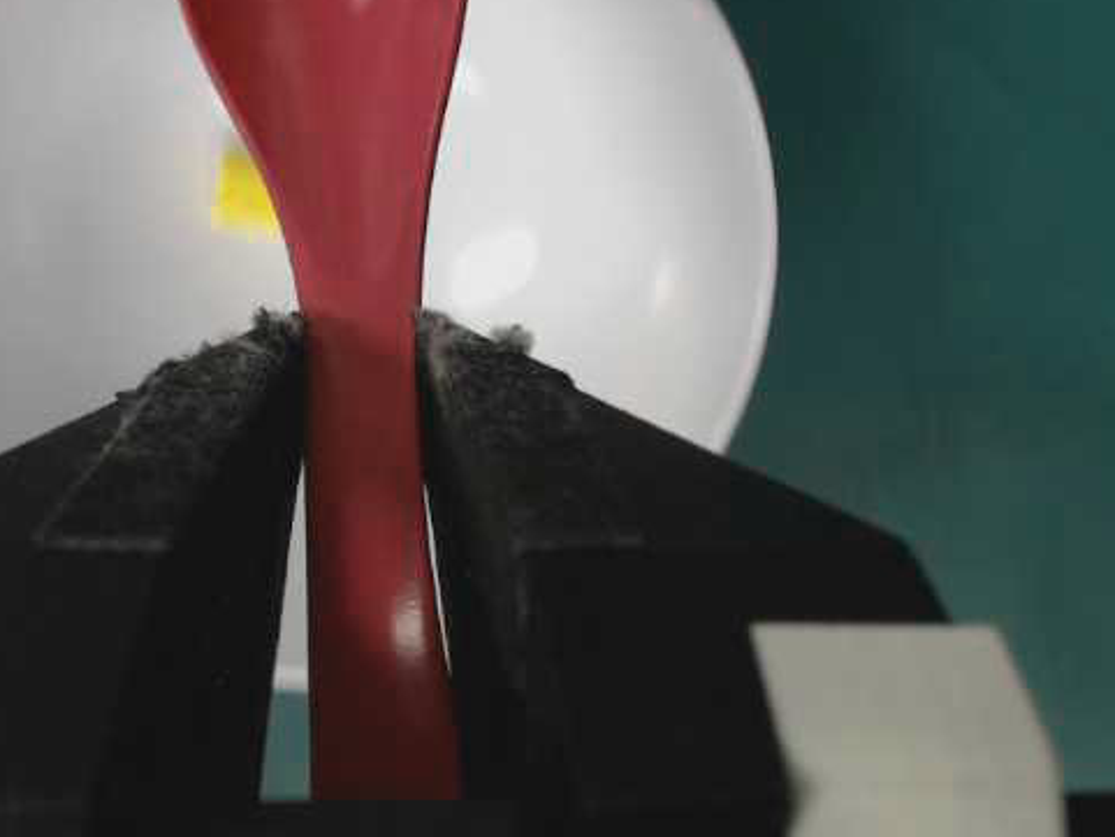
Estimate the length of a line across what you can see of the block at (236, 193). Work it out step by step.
Physical size ≈ 1.6 cm
Opposite edges: (223, 157), (251, 233)
Size in the image = sqrt((251 - 223)^2 + (233 - 157)^2) = 81 px
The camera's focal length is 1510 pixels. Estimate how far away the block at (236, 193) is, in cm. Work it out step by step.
Distance from the camera = focal length * physical size / size in the image = 1510 * 1.6 / 81 = 29.8 cm
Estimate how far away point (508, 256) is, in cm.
30.0
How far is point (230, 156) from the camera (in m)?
0.306
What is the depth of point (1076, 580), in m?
0.312
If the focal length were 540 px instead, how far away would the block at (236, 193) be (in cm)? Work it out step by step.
Distance from the camera = focal length * physical size / size in the image = 540 * 1.6 / 81 = 10.7 cm
